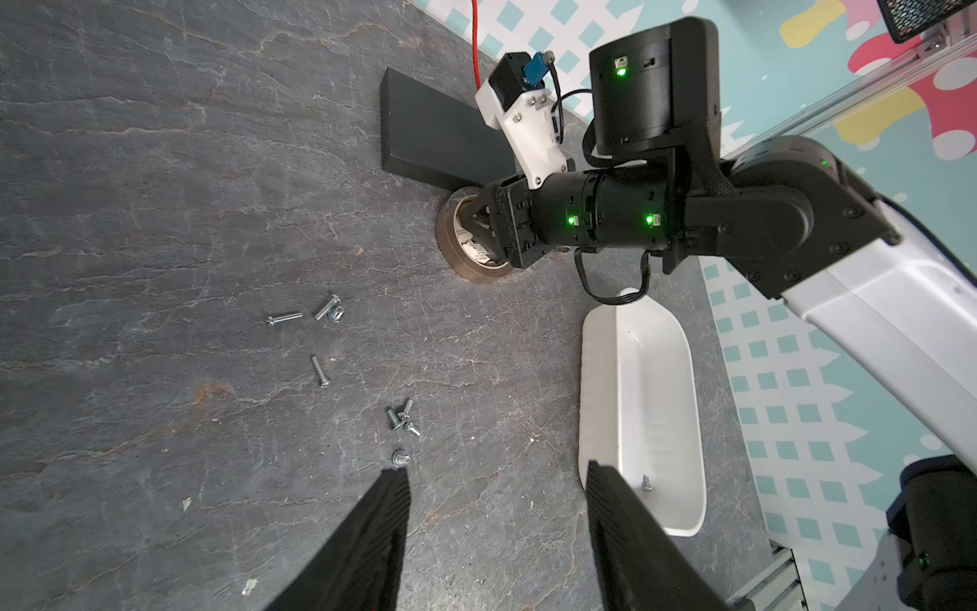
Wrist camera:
The screw at 323,378 has a depth from the camera of 25.3 cm.
The screw at 323,378 is positioned to the gripper's left.
